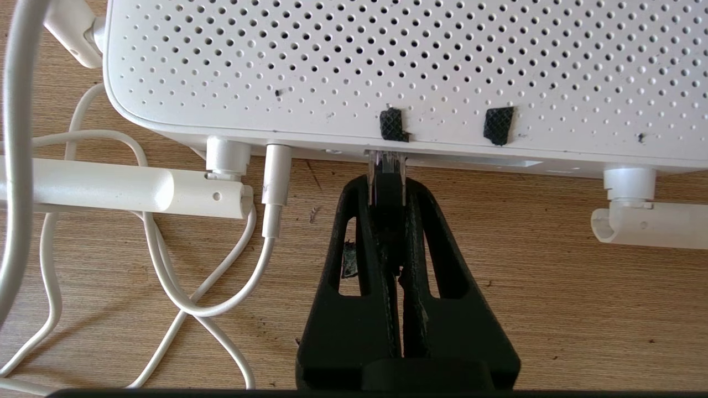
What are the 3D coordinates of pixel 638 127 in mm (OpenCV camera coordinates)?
(95, -27, 122)

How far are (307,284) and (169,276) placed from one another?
58 mm

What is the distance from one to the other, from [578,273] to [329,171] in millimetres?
121

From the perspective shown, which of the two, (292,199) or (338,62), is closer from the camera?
(338,62)

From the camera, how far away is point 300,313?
15.9cm

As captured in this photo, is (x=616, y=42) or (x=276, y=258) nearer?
(x=616, y=42)

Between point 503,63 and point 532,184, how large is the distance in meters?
0.07

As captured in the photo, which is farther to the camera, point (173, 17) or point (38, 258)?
point (38, 258)

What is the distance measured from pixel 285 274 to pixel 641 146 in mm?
142

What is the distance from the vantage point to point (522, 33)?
12.2 cm

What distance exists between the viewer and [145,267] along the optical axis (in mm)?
158

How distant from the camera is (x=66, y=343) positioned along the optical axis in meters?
0.16

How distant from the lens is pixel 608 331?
16.2 centimetres

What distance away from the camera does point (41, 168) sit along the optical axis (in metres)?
0.13

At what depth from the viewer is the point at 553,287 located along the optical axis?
0.16 meters

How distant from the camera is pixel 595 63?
0.399ft

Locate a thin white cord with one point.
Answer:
(176, 293)

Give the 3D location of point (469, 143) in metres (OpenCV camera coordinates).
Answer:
(0.038, -0.021, 0.120)
